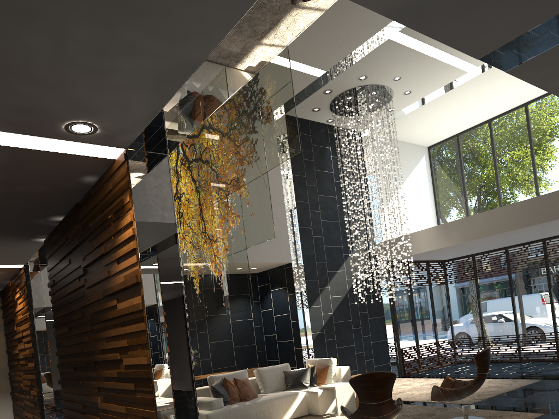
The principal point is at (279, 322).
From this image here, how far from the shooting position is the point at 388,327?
36.9ft

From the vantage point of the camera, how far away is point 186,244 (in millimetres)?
5330

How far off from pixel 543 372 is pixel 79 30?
31.8 feet

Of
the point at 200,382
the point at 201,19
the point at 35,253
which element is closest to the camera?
the point at 201,19

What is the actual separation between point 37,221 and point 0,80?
2613 millimetres

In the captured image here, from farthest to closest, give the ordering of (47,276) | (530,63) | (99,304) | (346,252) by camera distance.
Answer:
(346,252), (47,276), (99,304), (530,63)

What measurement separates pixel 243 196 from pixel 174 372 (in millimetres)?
1877

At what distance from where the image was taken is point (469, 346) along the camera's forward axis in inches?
483

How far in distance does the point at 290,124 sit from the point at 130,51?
5.74ft

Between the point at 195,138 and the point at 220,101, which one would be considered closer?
the point at 220,101

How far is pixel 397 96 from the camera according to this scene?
9.69 metres

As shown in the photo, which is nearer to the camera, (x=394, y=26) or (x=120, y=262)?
(x=120, y=262)

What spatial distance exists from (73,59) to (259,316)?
27.9 feet

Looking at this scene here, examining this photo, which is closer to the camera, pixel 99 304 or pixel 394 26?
pixel 99 304

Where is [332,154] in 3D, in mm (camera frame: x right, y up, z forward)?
(1187, 3786, 10610)

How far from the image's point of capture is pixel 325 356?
32.7 feet

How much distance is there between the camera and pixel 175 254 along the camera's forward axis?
3390 millimetres

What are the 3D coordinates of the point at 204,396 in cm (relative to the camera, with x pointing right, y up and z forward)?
(-117, -116, 736)

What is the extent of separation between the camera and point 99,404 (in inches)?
165

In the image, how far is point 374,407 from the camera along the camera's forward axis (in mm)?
4668

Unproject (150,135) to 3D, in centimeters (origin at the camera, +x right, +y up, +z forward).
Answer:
(-84, 122, 307)

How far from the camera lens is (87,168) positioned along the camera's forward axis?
11.5 feet

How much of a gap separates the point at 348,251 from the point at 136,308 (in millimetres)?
7977
